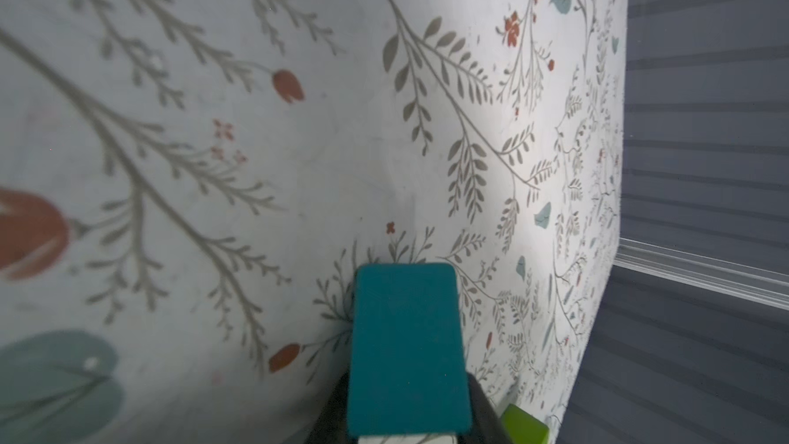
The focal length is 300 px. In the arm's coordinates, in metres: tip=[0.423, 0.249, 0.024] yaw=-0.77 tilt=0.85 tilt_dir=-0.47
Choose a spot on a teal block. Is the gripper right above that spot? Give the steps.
Teal block: pixel (407, 391)
Going straight down, the gripper lands at: (379, 367)
Offset right in the picture ~ -0.016 m, after correcting for the viewing angle (in raw pixels, the point is right of the landing spot)
Offset up in the picture ~ 0.018 m, after correcting for the viewing angle (in raw pixels, the point is below the landing spot)
Picture right, in the arm's axes = (cos(yaw), sin(yaw)) = (cos(-0.77), sin(-0.77)) = (0.718, -0.696)
Picture up, in the arm's axes = (-sin(yaw), cos(yaw)) = (0.696, 0.718)
Move = offset right * picture right + offset up * picture up = -0.016 * (0.718, -0.696) + 0.018 * (0.696, 0.718) = (0.001, 0.024) m
Target = tip + move = (0.423, 0.249) + (0.001, 0.024) = (0.424, 0.273) m
Distance to move = sqrt(0.001**2 + 0.024**2) = 0.024 m
Lined up (within 0.02 m)? 0.024 >= 0.02, so no
